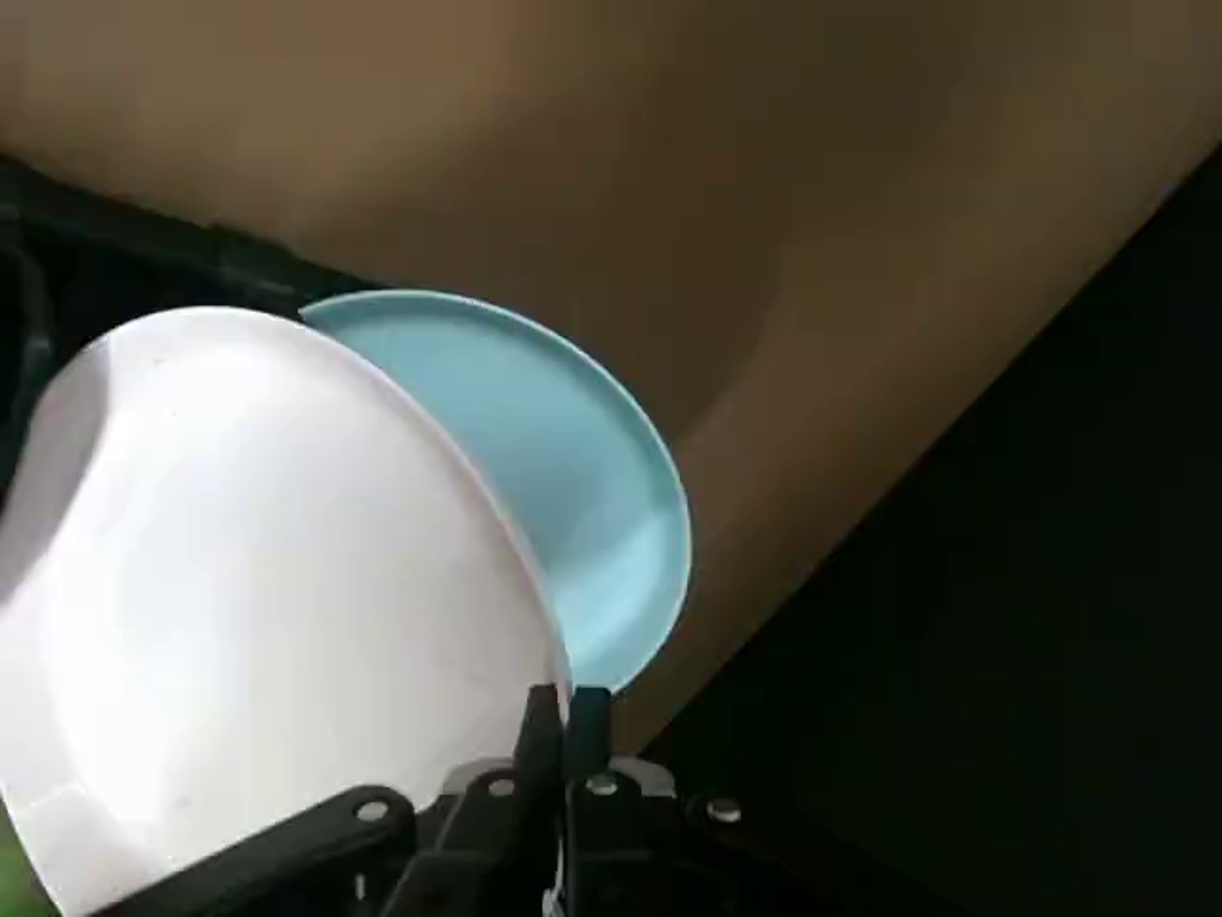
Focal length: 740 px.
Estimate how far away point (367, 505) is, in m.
0.17
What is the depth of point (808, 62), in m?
0.29
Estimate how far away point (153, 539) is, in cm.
19.0
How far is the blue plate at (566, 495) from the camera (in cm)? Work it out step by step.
True size ≈ 14.8 cm
Edges: (419, 291), (672, 632)
Size in the image = √((672 − 419)² + (632 − 291)²) = 425 px
Distance from the camera = focal length × true size ÷ size in the image = 740 × 14.8 ÷ 425 = 25.8 cm
